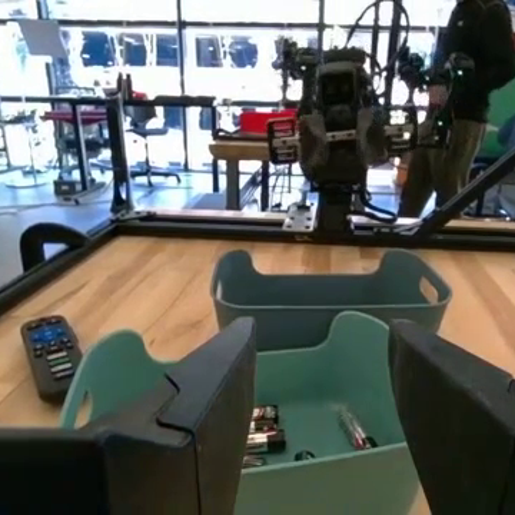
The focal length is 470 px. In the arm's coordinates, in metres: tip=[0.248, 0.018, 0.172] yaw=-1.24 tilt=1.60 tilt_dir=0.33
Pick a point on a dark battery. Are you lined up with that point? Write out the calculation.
Dark battery: pixel (266, 442)
Where the gripper would land, going straight down: below the picture
Gap right in the picture ≈ -0.024 m
Gap up in the picture ≈ 0.174 m
Picture right, in the arm's axes = (cos(yaw), sin(yaw)) = (cos(-1.24), sin(-1.24)) = (0.325, -0.946)
Picture up, in the arm's axes = (-sin(yaw), cos(yaw)) = (0.946, 0.325)
Move = gap right · picture right + gap up · picture up = -0.024 · (0.325, -0.946) + 0.174 · (0.946, 0.325) = (0.157, 0.079) m
New position = tip + move = (0.248, 0.018) + (0.157, 0.079) = (0.405, 0.097) m
Length of the move = √(0.157² + 0.079²) = 0.176 m
Lined up (within 0.02 m)? 0.176 ≥ 0.02, so no
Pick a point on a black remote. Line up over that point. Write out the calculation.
Black remote: pixel (49, 338)
Where the gripper would land, going straight down: below the picture
Gap right in the picture ≈ -0.228 m
Gap up in the picture ≈ 0.284 m
Picture right, in the arm's axes = (cos(yaw), sin(yaw)) = (cos(-1.24), sin(-1.24)) = (0.325, -0.946)
Picture up, in the arm's axes = (-sin(yaw), cos(yaw)) = (0.946, 0.325)
Move = gap right · picture right + gap up · picture up = -0.228 · (0.325, -0.946) + 0.284 · (0.946, 0.325) = (0.195, 0.308) m
New position = tip + move = (0.248, 0.018) + (0.195, 0.308) = (0.443, 0.326) m
Length of the move = √(0.195² + 0.308²) = 0.365 m
Lined up before the move (within 0.02 m)? 0.365 ≥ 0.02, so no
